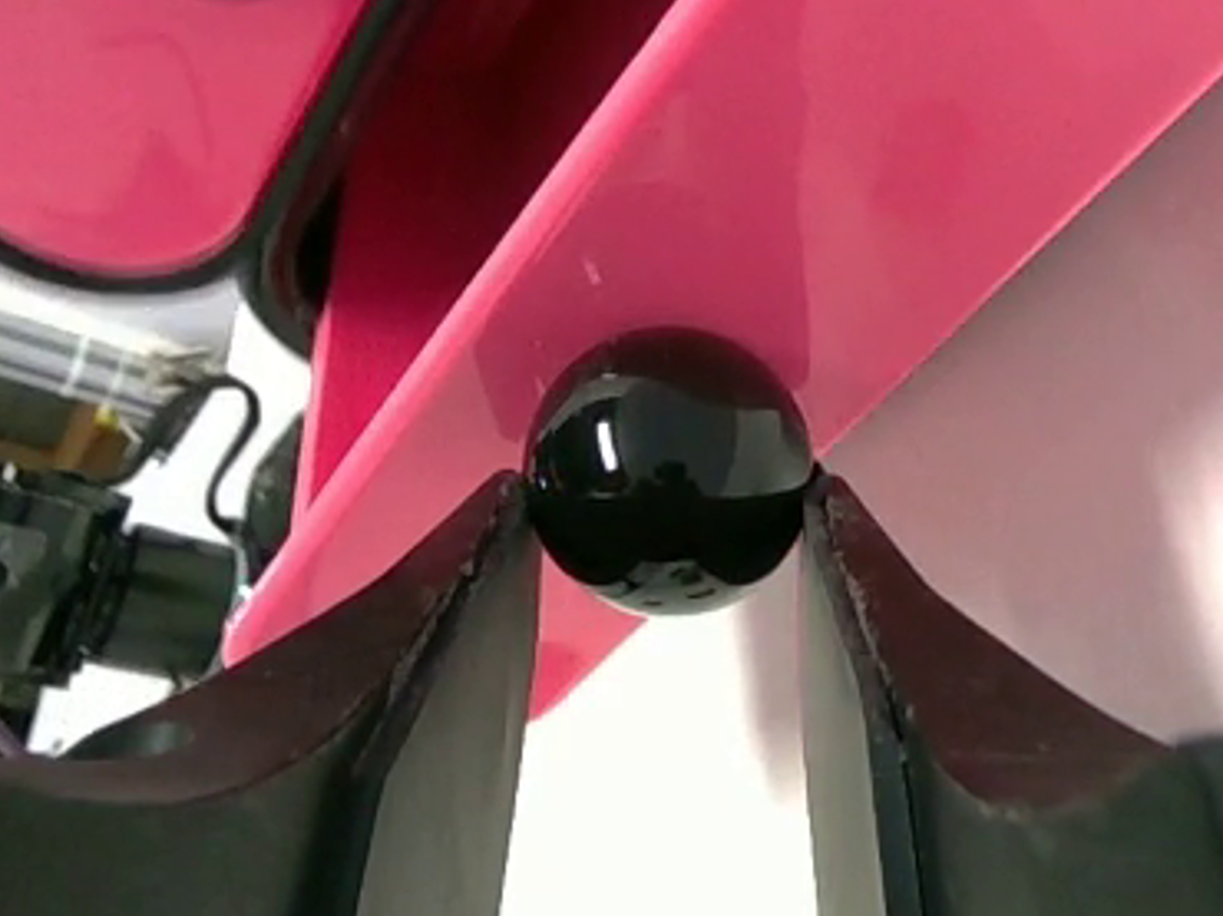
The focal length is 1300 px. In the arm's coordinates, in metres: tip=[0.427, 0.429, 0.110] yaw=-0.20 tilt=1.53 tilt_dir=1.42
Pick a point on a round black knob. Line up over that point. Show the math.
Round black knob: pixel (672, 461)
Where the gripper would land: (673, 501)
Offset right in the image ≈ 0.016 m
Offset up in the image ≈ -0.006 m (measured in the arm's xy plane; from this camera angle, the point appears above the landing spot)
Image right, in the arm's axes = (cos(yaw), sin(yaw)) = (cos(-0.20), sin(-0.20)) = (0.980, -0.199)
Image up, in the arm's axes = (-sin(yaw), cos(yaw)) = (0.199, 0.980)
Move = offset right * image right + offset up * image up = 0.016 * (0.980, -0.199) + (-0.006) * (0.199, 0.980) = (0.014, -0.009) m
Goal = tip + move = (0.427, 0.429) + (0.014, -0.009) = (0.441, 0.420) m
Length of the move = sqrt(0.014^2 + (-0.009)^2) = 0.017 m
Lined up before moving (within 0.02 m)? 0.017 < 0.02, so yes
